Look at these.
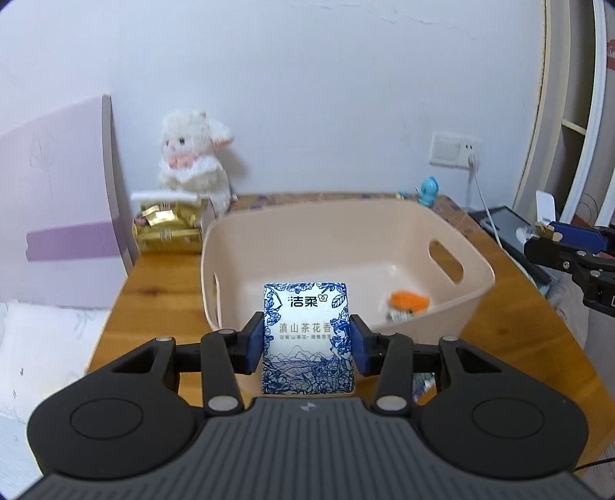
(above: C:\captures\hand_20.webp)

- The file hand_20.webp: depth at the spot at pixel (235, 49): 19.0 inches
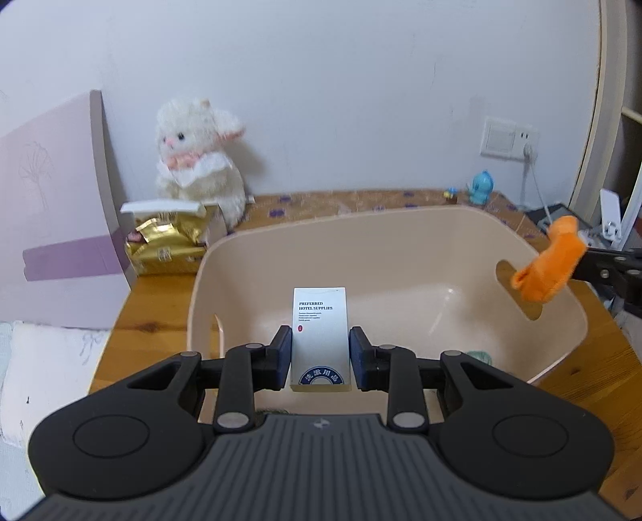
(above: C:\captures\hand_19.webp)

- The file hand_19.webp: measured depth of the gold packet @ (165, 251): 15.0 inches
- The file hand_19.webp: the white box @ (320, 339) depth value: 5.7 inches
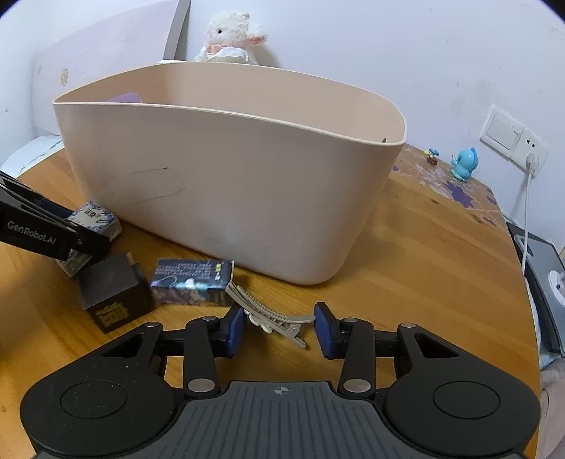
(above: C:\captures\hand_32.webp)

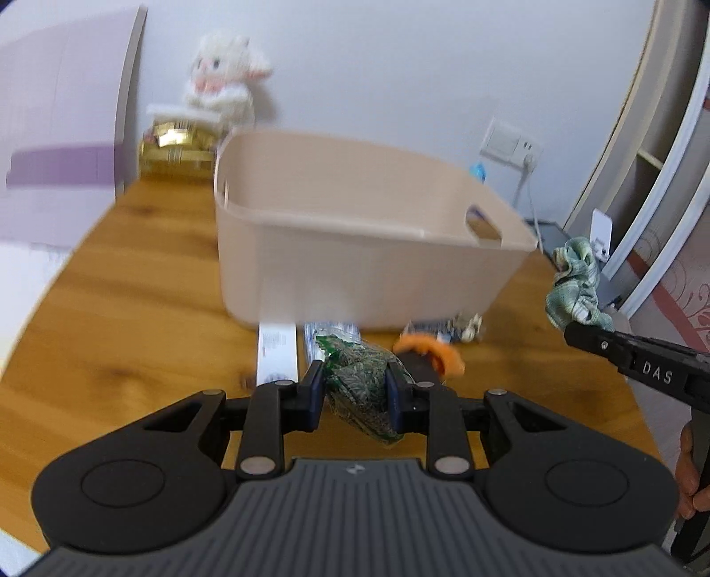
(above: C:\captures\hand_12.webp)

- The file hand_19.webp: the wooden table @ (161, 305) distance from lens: 14.1 inches
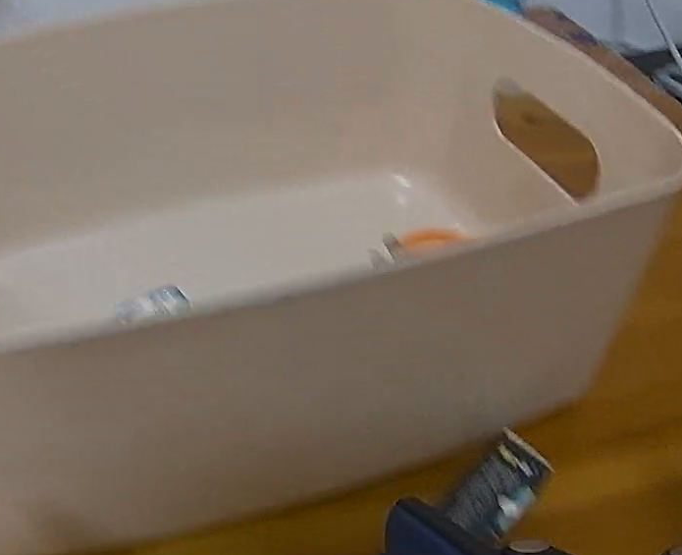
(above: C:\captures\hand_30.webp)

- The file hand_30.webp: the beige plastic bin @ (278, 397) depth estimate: 7.6 inches
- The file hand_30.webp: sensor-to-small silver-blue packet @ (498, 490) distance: 9.6 inches
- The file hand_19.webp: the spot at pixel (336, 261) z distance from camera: 12.3 inches
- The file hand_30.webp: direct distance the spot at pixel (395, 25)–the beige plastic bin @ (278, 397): 9.5 inches
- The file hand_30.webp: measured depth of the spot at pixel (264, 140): 14.9 inches
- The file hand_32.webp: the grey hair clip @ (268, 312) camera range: 6.0 inches
